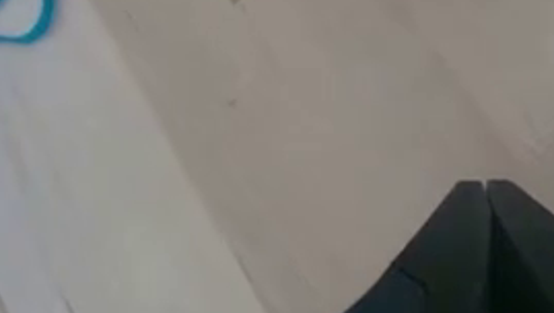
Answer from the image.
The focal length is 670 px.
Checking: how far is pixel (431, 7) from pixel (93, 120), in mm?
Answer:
132 millimeters.
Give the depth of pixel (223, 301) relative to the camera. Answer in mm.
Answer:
232 millimeters.
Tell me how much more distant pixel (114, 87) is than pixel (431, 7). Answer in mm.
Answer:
60 millimeters.
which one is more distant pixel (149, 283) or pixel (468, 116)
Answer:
Pixel (149, 283).
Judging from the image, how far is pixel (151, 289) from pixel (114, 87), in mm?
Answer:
73 millimeters.
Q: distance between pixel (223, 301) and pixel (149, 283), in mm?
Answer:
30 millimeters.
